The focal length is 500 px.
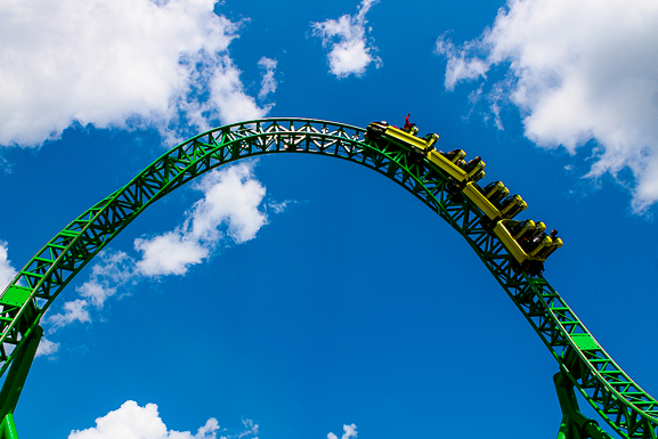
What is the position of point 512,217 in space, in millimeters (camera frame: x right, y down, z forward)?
(5315, -69, 14815)

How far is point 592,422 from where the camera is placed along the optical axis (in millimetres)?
12197

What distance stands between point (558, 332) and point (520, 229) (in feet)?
9.68

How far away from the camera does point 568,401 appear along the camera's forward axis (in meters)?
13.0

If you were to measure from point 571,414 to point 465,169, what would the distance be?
287 inches

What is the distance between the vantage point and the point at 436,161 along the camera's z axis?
15.7m

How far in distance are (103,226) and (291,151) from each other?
20.3 feet

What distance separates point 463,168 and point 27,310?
12.6 meters

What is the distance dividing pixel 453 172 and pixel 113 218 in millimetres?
9993

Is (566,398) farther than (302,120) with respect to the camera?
No

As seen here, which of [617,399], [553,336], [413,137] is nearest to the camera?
[617,399]

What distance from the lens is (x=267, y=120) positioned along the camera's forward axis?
1610cm

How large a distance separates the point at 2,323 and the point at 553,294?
14136 mm

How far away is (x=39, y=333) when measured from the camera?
1242cm

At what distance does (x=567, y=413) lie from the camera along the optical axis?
1284 cm

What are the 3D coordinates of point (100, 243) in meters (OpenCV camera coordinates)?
(-6.33, 0.65, 13.77)

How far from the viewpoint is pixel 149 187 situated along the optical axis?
14.5 metres

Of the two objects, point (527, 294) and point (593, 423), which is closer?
point (593, 423)

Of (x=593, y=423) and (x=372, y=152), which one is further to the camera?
(x=372, y=152)

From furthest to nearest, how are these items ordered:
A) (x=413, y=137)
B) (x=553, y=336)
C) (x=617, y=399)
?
(x=413, y=137) > (x=553, y=336) > (x=617, y=399)

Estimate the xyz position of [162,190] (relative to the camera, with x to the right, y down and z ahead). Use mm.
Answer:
(-4862, -839, 14592)

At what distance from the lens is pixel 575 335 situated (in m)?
13.2

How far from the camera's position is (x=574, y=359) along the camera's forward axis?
13010mm
